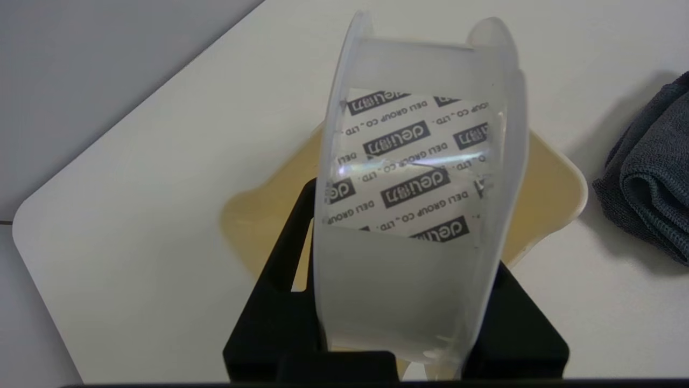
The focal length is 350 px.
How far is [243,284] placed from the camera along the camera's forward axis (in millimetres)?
271

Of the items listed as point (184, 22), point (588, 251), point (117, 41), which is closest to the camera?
point (588, 251)

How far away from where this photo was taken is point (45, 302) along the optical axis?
0.997 ft

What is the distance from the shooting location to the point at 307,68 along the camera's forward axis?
0.954 ft

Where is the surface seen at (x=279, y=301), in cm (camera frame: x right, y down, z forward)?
(-1.5, 2.4, 7.9)

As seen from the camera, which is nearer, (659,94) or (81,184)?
(659,94)

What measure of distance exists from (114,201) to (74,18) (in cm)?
14.6

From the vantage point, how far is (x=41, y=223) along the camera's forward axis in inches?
12.43

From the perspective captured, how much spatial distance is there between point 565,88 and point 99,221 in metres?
0.394

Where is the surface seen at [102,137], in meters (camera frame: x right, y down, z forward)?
(-0.223, -0.054, 0.317)

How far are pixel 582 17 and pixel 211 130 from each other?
0.995 ft

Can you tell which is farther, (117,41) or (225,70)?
(225,70)

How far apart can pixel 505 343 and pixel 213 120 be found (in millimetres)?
287

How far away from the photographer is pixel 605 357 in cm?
21.8

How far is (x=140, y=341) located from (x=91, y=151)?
0.176m

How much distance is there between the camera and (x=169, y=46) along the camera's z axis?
288mm

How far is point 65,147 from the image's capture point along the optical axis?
304mm

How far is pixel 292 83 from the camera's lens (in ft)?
0.955

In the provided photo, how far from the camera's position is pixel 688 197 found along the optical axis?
0.185 metres

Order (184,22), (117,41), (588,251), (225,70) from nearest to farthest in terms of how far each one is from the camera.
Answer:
(588,251) → (117,41) → (184,22) → (225,70)

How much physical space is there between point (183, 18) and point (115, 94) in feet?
0.290

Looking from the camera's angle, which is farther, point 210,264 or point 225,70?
point 225,70

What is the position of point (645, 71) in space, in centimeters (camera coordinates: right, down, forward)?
(21.2, -8.7, 24.1)
